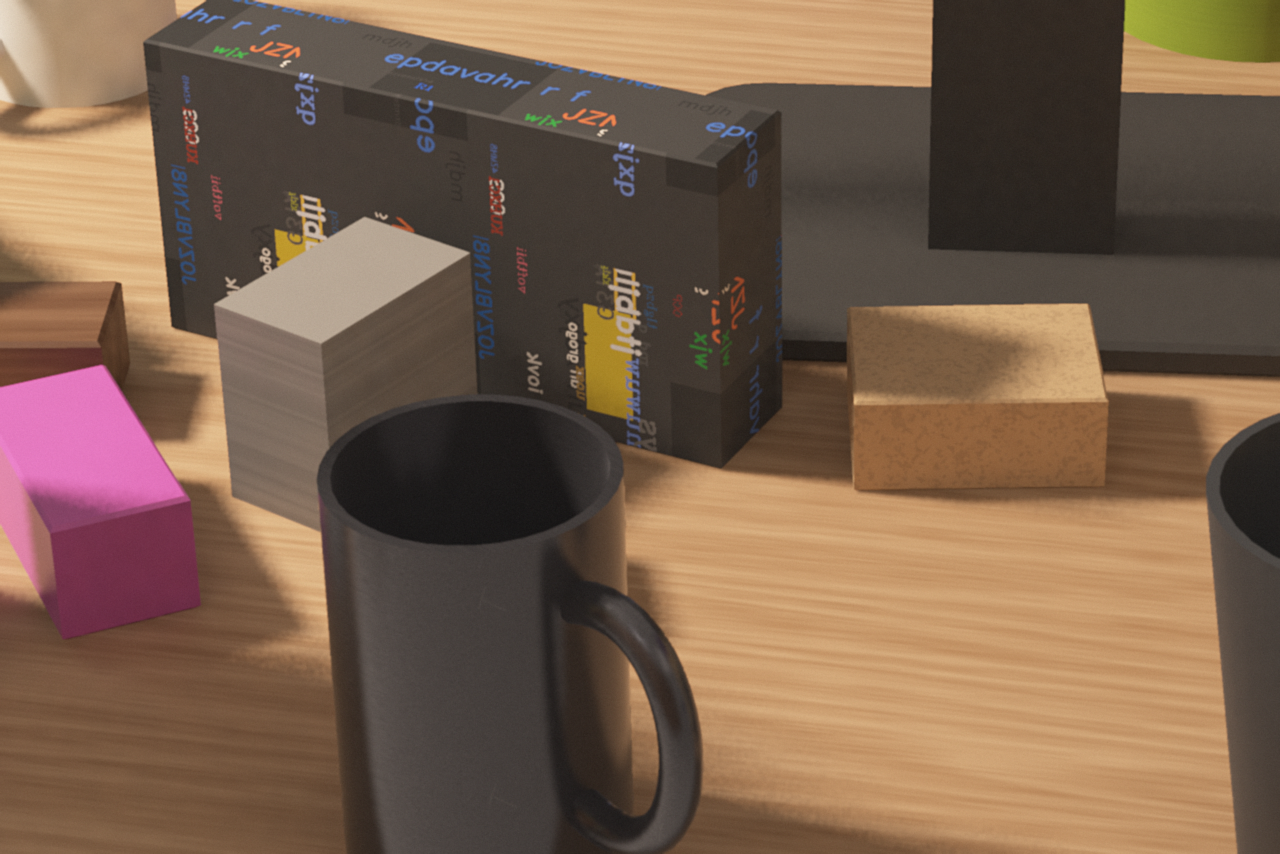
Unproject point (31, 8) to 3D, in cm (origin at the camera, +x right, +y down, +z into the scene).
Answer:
(-19.9, -13.7, 120.8)

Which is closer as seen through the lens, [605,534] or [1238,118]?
[605,534]

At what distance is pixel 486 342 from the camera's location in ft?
3.39

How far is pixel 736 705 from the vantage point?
918 mm

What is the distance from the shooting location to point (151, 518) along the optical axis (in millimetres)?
942

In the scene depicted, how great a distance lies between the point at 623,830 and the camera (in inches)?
32.51

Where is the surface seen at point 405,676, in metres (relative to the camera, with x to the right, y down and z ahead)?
(-0.052, 0.055, 0.814)

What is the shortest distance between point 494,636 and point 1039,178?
0.34 m

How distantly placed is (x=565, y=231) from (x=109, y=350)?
0.14m

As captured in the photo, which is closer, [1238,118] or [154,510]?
[154,510]

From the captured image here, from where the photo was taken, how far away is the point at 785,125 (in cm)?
117.8

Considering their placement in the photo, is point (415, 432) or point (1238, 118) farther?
point (1238, 118)

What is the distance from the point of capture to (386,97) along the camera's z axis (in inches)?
39.80

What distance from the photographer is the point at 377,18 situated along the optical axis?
4.205 feet

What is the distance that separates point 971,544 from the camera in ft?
3.21

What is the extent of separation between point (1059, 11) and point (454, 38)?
0.28m

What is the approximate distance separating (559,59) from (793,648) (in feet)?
1.20
